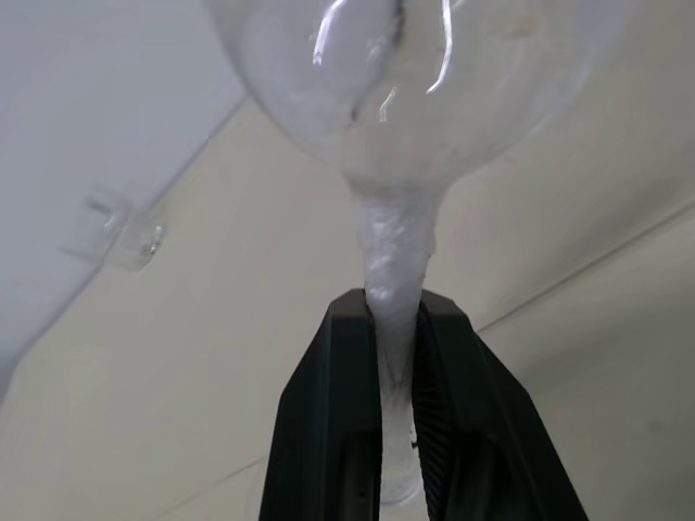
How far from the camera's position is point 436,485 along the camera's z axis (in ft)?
0.221

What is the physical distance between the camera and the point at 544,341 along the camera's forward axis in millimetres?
150

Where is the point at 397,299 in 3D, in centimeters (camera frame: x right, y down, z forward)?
(1.0, 0.7, 7.7)

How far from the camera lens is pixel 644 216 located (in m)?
0.143

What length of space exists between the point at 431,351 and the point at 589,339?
97 millimetres

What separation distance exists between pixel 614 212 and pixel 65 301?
30.99 inches

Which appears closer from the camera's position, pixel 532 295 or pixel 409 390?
pixel 409 390

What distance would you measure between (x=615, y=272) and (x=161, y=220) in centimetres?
47.7

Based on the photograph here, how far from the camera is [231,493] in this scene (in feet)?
0.766

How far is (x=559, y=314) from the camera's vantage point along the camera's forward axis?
150 mm

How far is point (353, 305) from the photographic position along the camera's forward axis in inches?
3.00

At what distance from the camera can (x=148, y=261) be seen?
511 mm

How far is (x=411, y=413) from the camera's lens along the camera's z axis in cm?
8.5

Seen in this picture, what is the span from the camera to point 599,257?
0.485 ft

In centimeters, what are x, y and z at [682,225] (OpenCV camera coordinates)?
(10.8, -1.0, 13.4)

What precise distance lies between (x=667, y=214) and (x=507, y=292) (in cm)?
5.7

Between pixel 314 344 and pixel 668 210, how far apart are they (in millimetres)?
134

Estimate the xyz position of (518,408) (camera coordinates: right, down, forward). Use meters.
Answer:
(0.026, 0.022, 0.063)

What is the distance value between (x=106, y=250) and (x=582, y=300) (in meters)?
0.495

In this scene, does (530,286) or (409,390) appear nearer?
(409,390)
